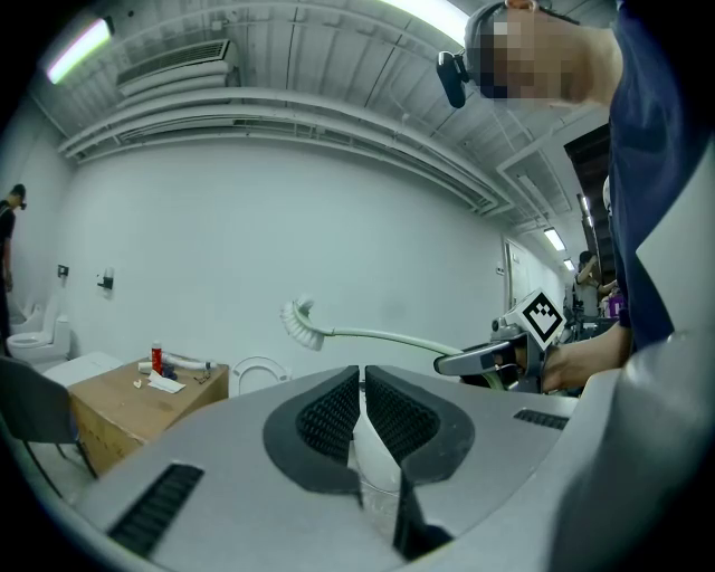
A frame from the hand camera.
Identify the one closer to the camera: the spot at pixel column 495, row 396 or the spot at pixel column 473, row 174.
the spot at pixel column 495, row 396

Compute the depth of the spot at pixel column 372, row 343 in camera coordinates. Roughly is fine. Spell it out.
fifty inches

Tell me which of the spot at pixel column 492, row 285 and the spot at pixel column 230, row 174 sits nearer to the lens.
the spot at pixel column 230, row 174

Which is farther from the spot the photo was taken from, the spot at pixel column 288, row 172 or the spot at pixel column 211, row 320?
the spot at pixel column 288, row 172

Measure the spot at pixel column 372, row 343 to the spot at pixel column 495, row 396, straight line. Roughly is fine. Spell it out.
fifty-one inches

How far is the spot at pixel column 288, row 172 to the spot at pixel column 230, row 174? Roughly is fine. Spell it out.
nineteen inches

